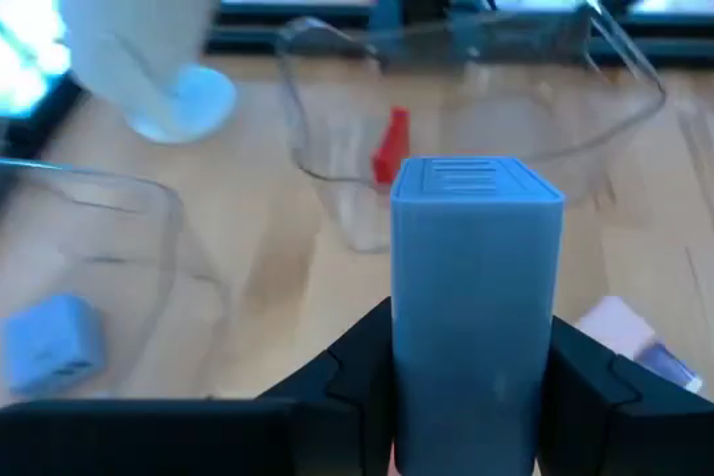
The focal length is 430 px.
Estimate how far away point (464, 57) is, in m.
0.458
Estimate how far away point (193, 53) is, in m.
0.370
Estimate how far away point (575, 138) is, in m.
0.409
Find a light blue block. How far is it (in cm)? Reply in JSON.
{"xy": [477, 210], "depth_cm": 6.7}
